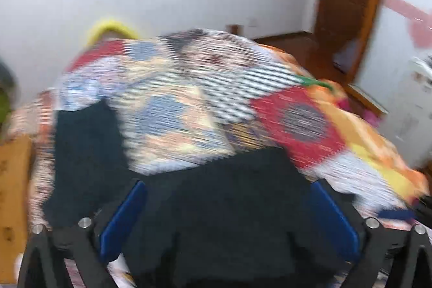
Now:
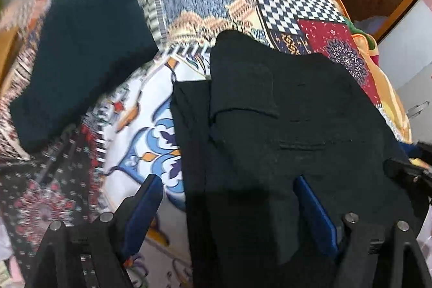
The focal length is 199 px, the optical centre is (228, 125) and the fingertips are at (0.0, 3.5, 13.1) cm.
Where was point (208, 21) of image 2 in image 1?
[166, 138]
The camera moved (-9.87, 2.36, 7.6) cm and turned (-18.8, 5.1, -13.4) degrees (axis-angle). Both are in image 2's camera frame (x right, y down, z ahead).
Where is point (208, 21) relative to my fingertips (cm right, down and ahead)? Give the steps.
In image 1: (166, 138)
Lens distortion: noticeable, but triangulation still works here
Corrected for the turn = (166, 138) rotated by (18.8, -5.1, 13.4) degrees = (149, 53)
Disparity in x = 149 − 208 = -59 px
Pixels from centre = 149 − 228 = -79 px
Depth = (focal length × move right − pixels from centre × move ahead) ÷ disparity = (199 × (-9.87) − (-79) × 7.6) ÷ (-59) = (-1964.13 − (-600.4)) ÷ (-59) = -1363.73 ÷ (-59) = 23.1 cm
Right of the camera ≈ -2.6 cm
Down from the camera ≈ -13.3 cm
Offset = (right, down, depth) − fingertips = (-2.6, -13.3, 23.1) − (0.0, 3.5, 13.1) = (-2.6, -16.8, 10.0) cm
If I closed now, would that point be between the fingertips? no
